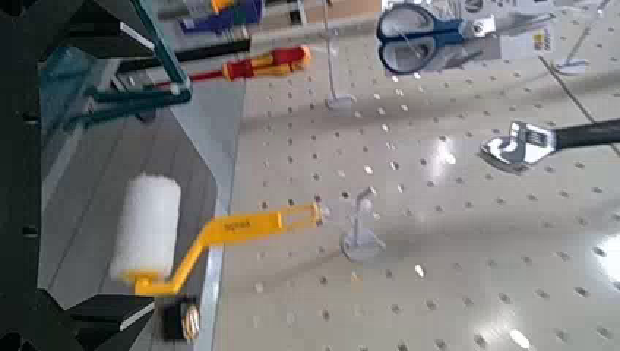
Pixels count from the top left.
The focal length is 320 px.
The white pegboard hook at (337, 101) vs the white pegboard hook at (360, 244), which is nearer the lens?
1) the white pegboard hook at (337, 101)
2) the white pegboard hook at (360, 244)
2
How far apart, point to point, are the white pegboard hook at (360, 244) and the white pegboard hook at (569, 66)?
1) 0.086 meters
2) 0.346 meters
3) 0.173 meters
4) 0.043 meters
2
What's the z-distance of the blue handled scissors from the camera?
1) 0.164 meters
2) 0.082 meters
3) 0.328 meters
3
